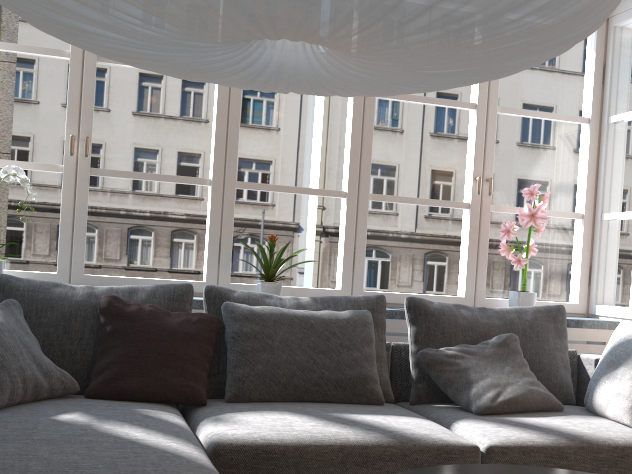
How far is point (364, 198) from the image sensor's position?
4540 millimetres

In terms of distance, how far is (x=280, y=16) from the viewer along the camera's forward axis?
1699mm

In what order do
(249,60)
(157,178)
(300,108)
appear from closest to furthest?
(249,60) < (157,178) < (300,108)

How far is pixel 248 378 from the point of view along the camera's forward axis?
3.47 m

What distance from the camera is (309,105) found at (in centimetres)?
5813

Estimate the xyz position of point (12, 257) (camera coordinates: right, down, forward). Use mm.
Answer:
(-19847, 1378, 58721)

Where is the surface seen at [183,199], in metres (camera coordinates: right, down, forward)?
(-8.69, -2.44, 58.75)

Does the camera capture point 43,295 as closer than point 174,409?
No

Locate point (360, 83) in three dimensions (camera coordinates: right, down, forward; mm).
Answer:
(111, -379, 2209)

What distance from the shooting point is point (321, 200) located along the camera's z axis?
5548cm

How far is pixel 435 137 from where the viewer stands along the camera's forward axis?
178ft

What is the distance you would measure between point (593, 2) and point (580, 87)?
176 ft

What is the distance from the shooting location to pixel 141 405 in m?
3.25

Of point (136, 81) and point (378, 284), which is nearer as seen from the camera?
point (378, 284)

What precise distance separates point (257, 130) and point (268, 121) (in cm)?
93

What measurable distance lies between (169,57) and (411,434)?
5.34ft

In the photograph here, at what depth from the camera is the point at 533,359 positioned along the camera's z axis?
13.0ft

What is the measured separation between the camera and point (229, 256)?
4.36 m

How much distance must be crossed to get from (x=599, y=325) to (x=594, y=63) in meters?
1.47

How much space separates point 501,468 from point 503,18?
1.24 meters

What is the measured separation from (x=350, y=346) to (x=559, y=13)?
2118 millimetres

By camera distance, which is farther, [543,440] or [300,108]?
[300,108]

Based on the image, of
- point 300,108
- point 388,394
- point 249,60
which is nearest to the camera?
point 249,60
